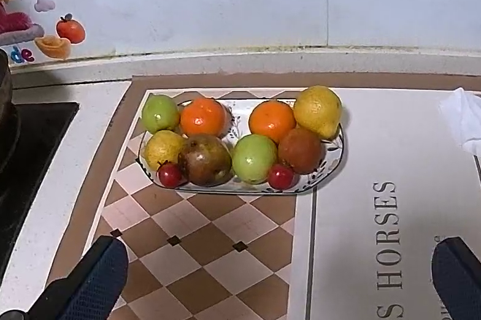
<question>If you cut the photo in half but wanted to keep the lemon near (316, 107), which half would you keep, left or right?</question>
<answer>Right</answer>
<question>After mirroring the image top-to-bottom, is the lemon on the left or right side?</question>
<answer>Right</answer>
